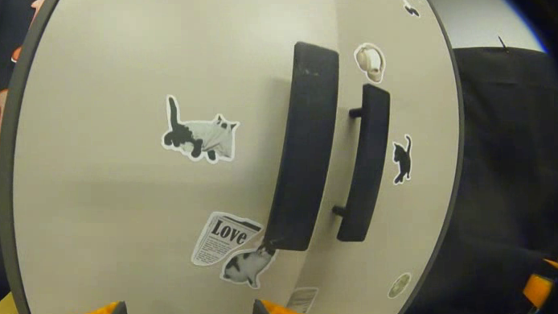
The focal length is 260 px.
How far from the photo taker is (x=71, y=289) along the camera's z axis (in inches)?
5.32

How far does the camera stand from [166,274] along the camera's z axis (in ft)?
0.56

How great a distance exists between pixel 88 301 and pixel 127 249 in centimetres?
7.7

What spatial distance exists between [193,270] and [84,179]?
119 millimetres

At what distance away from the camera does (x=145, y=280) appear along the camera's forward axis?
16.3cm

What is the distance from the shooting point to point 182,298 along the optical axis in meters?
0.18

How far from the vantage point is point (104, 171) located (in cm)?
14.6

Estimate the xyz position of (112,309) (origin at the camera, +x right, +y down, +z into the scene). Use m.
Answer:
(-0.086, 0.098, 0.097)

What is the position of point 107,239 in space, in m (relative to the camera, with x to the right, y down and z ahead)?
(-0.123, 0.069, 0.149)

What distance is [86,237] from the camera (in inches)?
5.57

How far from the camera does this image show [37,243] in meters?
0.12

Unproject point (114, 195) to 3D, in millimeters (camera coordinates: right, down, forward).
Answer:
(-113, 29, 150)

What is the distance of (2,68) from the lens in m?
0.39

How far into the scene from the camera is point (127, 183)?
0.15m

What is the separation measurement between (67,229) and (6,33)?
2.932ft

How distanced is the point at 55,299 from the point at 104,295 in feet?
0.17
